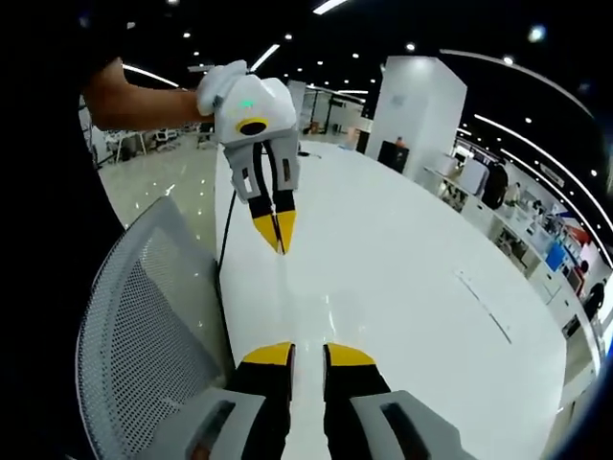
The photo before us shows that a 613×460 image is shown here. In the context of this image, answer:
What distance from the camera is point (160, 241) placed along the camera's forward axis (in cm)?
24.0

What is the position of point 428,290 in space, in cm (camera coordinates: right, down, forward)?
(27.7, 10.4, 39.6)

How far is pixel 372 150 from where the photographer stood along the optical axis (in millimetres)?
2805

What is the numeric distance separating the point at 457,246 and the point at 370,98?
12.723 feet

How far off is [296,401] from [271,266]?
0.242 metres

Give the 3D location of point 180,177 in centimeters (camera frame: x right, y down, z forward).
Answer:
(-209.7, -111.5, 276.2)

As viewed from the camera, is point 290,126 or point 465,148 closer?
point 290,126

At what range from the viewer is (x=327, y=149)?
1433mm

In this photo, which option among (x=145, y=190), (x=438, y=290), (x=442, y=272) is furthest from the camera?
(x=145, y=190)

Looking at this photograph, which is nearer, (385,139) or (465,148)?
(385,139)

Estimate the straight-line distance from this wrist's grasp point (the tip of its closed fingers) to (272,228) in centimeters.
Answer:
13.8

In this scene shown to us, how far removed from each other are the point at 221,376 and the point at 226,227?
12.09 inches

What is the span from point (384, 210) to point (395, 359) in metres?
0.550

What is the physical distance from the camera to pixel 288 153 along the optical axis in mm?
200

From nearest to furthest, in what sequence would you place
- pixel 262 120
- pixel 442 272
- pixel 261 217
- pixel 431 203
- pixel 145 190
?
pixel 262 120 → pixel 261 217 → pixel 442 272 → pixel 431 203 → pixel 145 190

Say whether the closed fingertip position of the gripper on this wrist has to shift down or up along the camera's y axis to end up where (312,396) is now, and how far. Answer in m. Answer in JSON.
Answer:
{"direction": "down", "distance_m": 0.136}

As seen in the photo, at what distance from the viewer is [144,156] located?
11.954ft

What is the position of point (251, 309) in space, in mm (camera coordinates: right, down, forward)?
(-87, 99, 297)

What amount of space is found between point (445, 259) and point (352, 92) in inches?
252.59

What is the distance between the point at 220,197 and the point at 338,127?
6057 millimetres

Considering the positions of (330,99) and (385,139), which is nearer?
(385,139)

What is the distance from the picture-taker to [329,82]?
15.550ft

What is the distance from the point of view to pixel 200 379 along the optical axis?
181 mm

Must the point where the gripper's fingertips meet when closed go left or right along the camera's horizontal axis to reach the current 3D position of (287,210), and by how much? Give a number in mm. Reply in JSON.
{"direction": "left", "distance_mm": 33}

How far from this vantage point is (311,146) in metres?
1.449

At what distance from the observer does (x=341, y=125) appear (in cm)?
534.6

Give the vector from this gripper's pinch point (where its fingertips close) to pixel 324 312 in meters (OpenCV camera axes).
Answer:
(0.016, 0.055, 0.189)
